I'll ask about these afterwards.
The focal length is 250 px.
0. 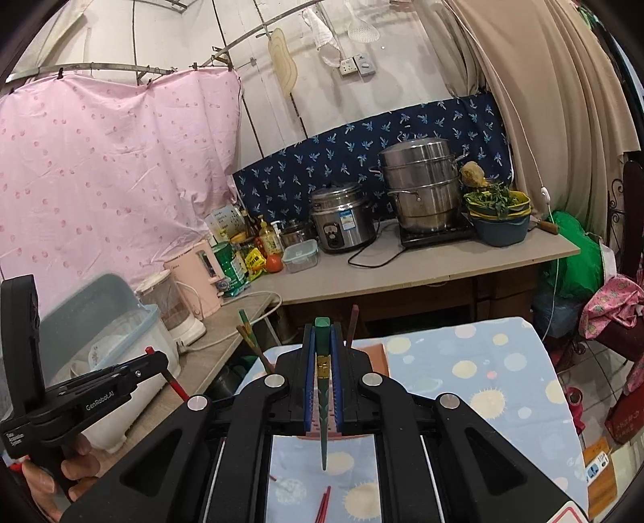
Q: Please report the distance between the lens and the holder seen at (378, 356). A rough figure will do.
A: 35 cm.
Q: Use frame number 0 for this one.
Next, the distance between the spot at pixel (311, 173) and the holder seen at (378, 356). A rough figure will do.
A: 106 cm.
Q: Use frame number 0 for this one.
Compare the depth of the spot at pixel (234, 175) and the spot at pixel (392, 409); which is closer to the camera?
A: The spot at pixel (392, 409).
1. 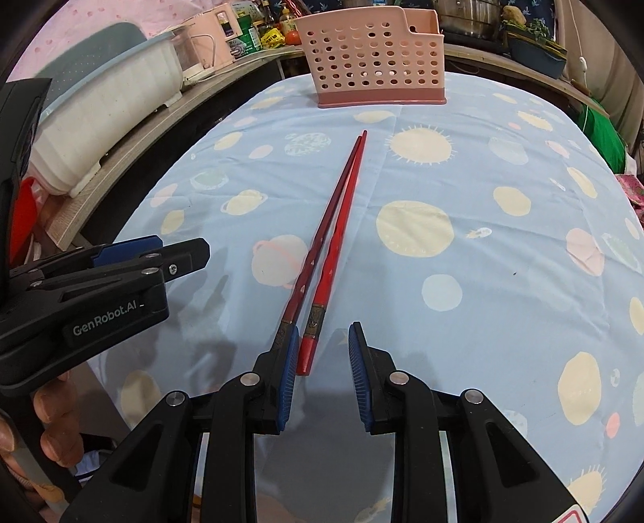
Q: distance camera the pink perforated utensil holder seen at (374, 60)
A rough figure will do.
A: 23 cm.
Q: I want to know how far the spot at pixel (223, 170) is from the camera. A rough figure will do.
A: 26 cm.
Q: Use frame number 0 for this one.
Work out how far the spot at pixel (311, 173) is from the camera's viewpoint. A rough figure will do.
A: 120 cm.
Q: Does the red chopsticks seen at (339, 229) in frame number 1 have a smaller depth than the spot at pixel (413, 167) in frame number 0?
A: Yes.
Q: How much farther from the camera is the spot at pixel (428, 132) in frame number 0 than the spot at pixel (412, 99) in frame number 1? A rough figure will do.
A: 69 cm.
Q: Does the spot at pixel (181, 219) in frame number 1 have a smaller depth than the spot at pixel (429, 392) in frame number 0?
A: Yes.
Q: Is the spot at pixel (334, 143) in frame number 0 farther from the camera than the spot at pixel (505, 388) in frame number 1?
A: Yes.
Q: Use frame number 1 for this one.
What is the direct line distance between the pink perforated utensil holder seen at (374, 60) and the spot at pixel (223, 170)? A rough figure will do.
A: 24 cm.
